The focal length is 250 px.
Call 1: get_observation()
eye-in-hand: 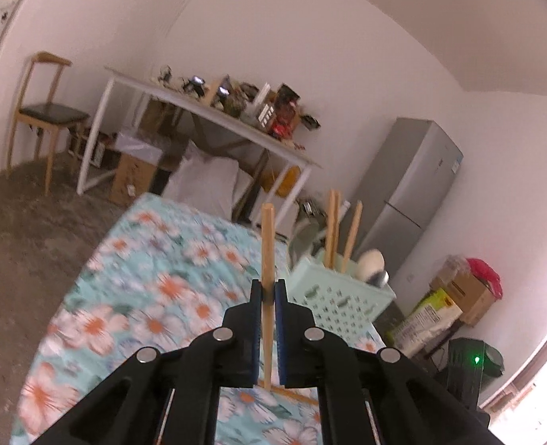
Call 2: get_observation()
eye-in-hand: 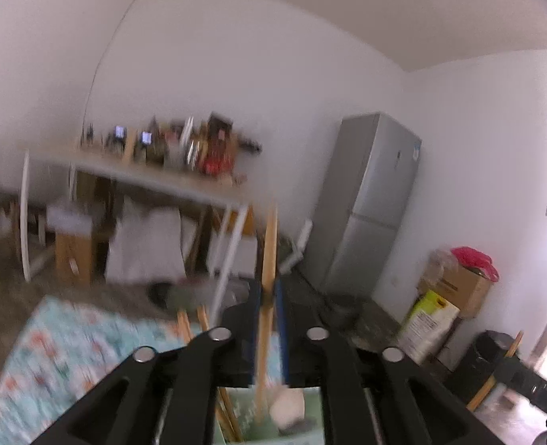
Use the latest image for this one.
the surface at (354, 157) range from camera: 2.00 m
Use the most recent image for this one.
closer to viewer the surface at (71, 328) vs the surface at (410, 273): The surface at (71, 328)
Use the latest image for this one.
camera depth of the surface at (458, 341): 1.22 m
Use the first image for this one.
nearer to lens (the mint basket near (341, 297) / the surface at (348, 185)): The mint basket near (341, 297)
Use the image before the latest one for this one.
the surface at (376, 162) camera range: 2.33 m
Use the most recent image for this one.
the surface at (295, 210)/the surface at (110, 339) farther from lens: The surface at (295, 210)
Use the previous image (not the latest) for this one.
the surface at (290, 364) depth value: 0.07 m
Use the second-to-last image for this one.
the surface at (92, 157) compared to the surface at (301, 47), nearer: The surface at (92, 157)
